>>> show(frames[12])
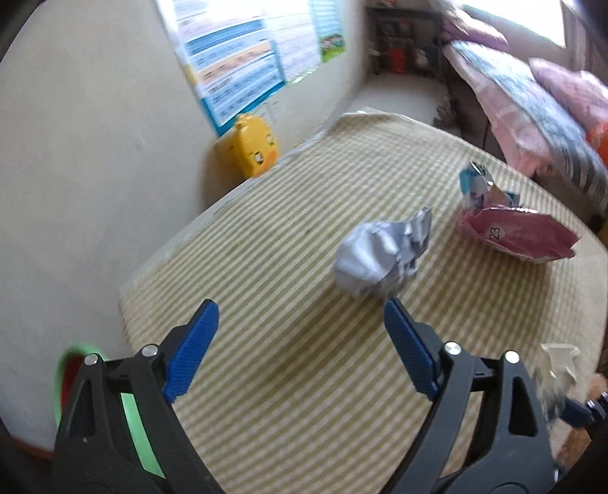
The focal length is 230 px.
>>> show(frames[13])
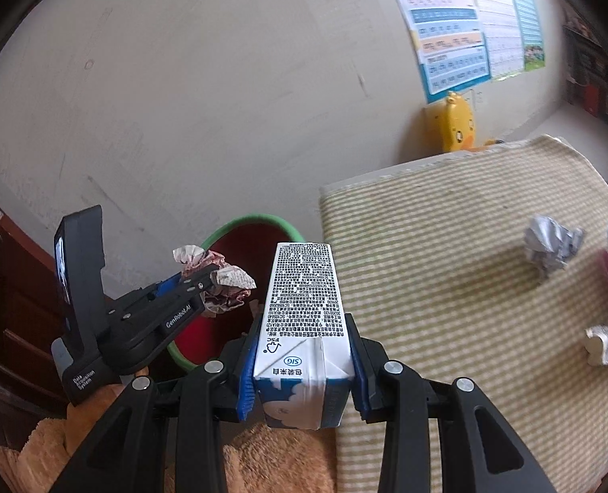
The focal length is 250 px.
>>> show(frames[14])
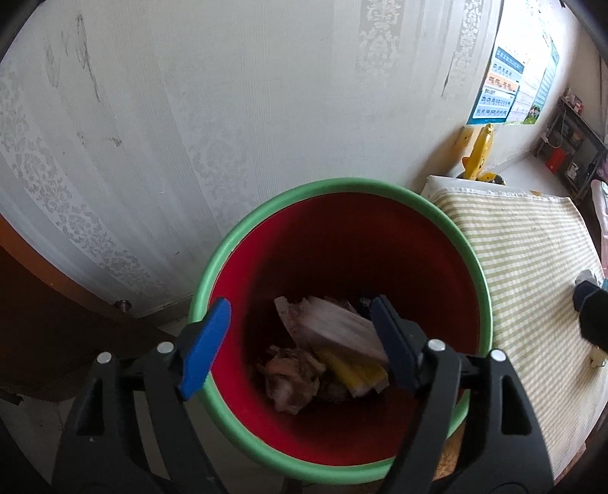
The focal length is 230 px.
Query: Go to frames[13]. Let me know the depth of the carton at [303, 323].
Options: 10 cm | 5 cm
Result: 10 cm
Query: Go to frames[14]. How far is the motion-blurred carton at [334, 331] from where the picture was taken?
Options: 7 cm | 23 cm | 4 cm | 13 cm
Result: 23 cm
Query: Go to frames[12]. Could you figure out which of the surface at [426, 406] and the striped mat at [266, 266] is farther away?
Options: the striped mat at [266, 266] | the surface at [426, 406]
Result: the striped mat at [266, 266]
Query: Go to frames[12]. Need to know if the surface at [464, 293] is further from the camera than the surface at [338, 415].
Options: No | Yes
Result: Yes
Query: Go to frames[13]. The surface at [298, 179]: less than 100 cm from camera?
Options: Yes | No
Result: Yes
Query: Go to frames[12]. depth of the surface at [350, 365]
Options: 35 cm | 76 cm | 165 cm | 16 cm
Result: 16 cm
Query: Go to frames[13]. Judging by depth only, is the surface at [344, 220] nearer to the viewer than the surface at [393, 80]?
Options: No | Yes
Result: Yes
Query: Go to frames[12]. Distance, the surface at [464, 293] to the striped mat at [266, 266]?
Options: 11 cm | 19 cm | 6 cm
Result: 19 cm
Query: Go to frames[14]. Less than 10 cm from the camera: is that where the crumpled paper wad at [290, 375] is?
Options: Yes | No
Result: No
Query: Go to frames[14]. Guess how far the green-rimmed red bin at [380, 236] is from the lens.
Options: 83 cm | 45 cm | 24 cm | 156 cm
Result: 24 cm
